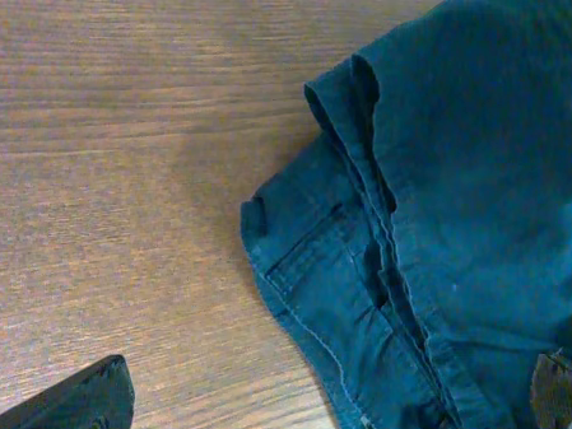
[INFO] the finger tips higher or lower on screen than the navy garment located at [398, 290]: lower
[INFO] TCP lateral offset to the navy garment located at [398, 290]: 4 cm to the right
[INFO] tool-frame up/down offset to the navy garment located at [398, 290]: 6 cm down
